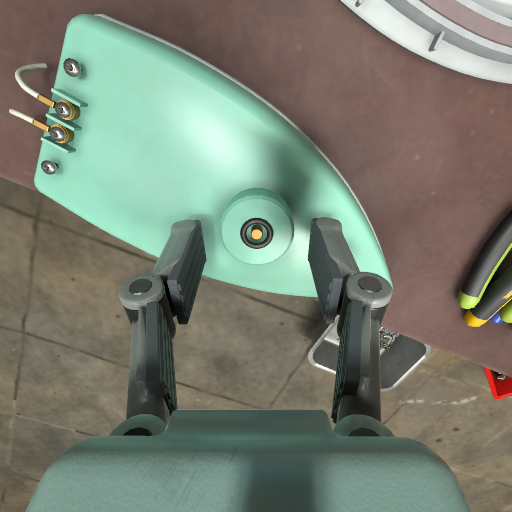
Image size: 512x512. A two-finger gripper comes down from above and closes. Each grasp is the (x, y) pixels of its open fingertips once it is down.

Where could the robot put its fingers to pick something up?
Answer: [[202, 222], [311, 225]]

